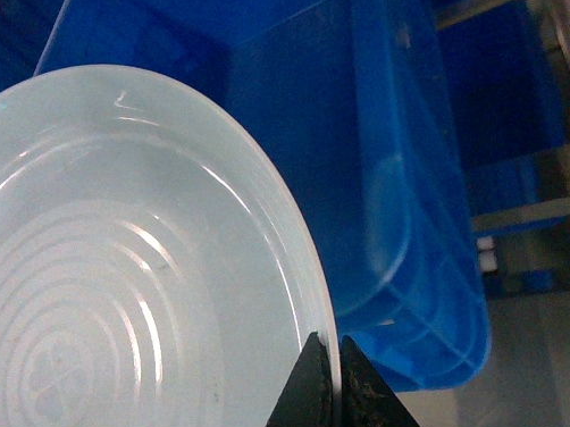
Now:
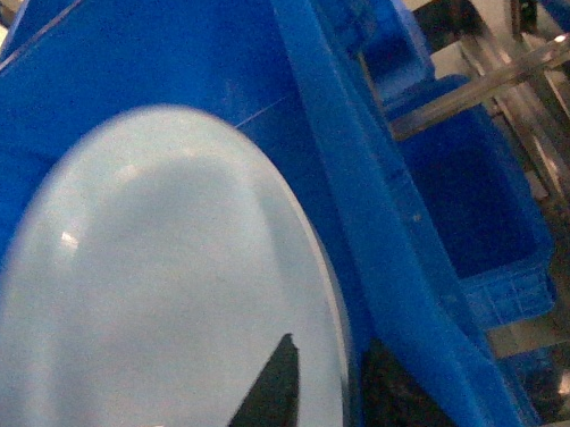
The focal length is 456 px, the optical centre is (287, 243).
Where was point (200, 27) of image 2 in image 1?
out of view
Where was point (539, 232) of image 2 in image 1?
[560, 144]
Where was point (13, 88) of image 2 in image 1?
out of view
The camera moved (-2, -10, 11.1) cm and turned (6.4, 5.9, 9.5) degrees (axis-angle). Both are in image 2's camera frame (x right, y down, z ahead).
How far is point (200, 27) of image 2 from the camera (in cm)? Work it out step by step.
In image 1: out of view, so can't triangulate
Depth ≈ 33.8 cm
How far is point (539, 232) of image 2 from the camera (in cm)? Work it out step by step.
In image 1: (560, 144)
Lens distortion: small
Corrected for the turn = (560, 144) rotated by (-6.4, -5.9, -9.5) degrees = (481, 163)
Disparity in y = 163 - 232 = -69 px
Pixels from centre = 163 - 243 = -80 px
Depth = (focal length × move down - pixels from centre × move ahead) / disparity = (456 × (-10) - (-80) × 11.1) / (-69) = (-4560 - (-888)) / (-69) = -3672 / (-69) = 53.2 cm
